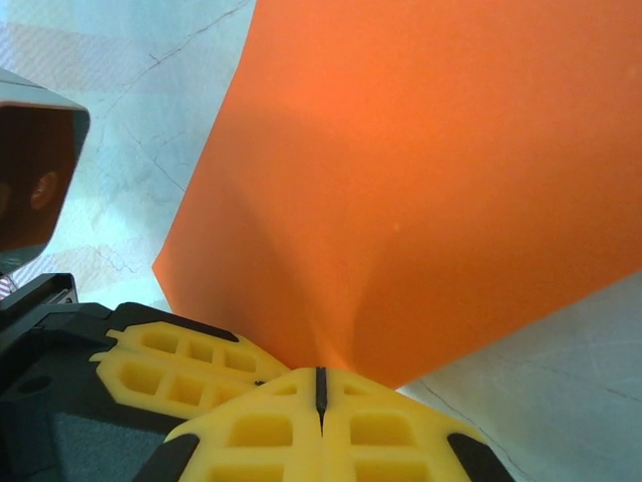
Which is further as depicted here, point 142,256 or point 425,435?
point 142,256

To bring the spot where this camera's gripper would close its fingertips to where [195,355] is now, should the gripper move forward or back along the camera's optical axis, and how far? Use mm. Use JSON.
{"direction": "forward", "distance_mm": 28}

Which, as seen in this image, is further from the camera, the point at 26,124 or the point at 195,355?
the point at 195,355

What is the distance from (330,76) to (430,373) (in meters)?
0.07

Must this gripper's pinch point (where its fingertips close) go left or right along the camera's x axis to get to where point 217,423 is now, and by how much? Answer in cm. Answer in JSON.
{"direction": "left", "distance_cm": 1.8}

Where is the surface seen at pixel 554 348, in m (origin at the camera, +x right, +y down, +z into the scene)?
(0.043, 0.019, 0.071)

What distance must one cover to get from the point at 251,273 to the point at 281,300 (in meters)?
0.02

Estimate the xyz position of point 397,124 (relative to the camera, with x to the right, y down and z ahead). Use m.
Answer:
(0.017, -0.025, 0.083)

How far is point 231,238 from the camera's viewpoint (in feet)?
0.45

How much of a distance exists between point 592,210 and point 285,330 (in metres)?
0.09

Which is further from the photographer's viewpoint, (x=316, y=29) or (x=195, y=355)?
(x=195, y=355)

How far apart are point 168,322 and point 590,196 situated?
115mm

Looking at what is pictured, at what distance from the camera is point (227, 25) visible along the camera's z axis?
0.12 m

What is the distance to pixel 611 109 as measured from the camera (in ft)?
0.19

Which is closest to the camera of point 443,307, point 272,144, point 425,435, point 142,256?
point 425,435

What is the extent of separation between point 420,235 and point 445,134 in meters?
0.02

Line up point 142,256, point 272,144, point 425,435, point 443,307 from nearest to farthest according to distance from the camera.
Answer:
point 425,435, point 443,307, point 272,144, point 142,256

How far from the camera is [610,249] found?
0.06 metres

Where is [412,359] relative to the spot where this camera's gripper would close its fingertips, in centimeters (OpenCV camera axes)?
(2.2, -0.7, 0.1)

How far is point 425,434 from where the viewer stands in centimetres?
6.3

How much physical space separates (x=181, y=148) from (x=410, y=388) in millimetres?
116

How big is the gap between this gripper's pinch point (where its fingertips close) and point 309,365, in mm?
30

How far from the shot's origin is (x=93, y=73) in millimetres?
193

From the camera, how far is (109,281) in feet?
0.81

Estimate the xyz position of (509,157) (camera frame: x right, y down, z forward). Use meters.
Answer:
(0.034, -0.015, 0.069)

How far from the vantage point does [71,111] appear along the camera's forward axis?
0.09 meters

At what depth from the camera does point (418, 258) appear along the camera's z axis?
86 millimetres
